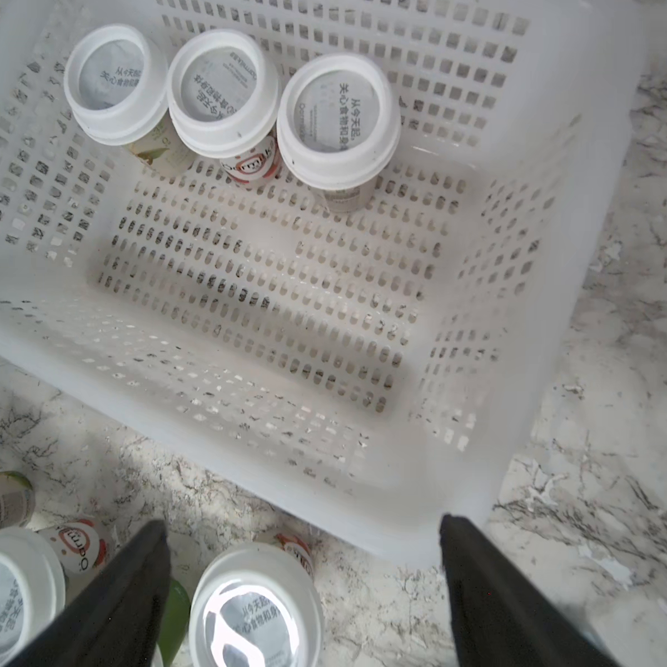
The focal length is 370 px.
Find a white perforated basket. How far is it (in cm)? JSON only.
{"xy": [329, 353], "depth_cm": 27.8}
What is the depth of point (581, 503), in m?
0.24
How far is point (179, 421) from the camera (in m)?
0.18
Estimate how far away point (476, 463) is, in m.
0.16
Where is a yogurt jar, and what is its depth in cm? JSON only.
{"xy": [340, 117], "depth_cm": 20.9}
